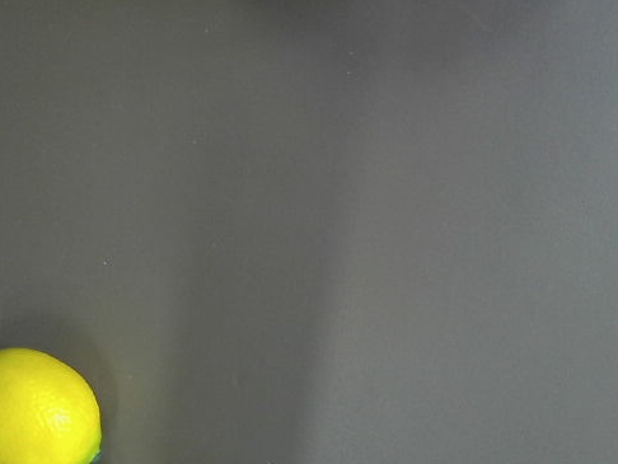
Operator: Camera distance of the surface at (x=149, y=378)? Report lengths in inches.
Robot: Somewhere near 14.8 inches.
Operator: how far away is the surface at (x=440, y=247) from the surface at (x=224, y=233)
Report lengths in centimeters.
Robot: Just about 13.1 centimeters.
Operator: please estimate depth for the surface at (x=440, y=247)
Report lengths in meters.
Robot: 0.345 meters or so.
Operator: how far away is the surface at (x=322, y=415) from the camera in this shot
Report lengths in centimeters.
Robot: I'd estimate 36.3 centimeters.
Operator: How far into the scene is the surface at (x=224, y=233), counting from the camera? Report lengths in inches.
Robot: Maybe 14.3 inches.
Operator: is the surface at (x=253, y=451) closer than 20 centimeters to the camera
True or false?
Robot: false
